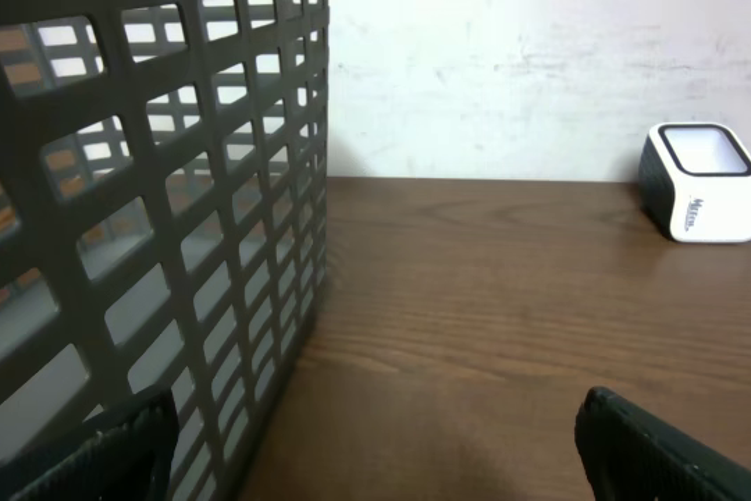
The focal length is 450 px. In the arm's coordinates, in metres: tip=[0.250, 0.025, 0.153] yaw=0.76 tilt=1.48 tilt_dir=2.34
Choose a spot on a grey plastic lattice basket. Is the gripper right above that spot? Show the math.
Grey plastic lattice basket: pixel (128, 112)
Going straight down, the gripper lands: below the picture
Gap right in the picture ≈ -0.060 m
Gap up in the picture ≈ 0.052 m
Picture right, in the arm's axes = (cos(yaw), sin(yaw)) = (cos(0.76), sin(0.76)) = (0.725, 0.689)
Picture up, in the arm's axes = (-sin(yaw), cos(yaw)) = (-0.689, 0.725)
Move = gap right * picture right + gap up * picture up = -0.060 * (0.725, 0.689) + 0.052 * (-0.689, 0.725) = (-0.079, -0.004) m
Goal = tip + move = (0.250, 0.025) + (-0.079, -0.004) = (0.171, 0.021) m
Length of the move = sqrt((-0.079)^2 + (-0.004)^2) = 0.079 m
Lined up (within 0.02 m)? 0.079 >= 0.02, so no
